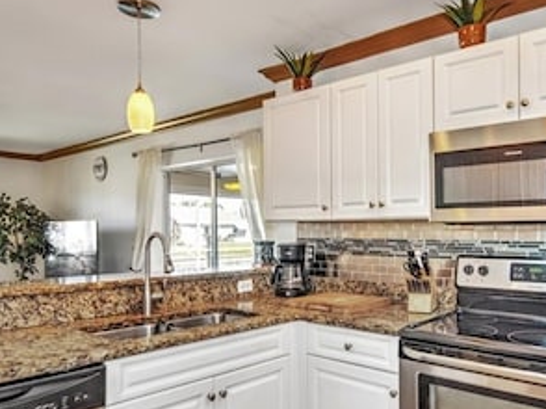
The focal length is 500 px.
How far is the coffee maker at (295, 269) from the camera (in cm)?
303.5
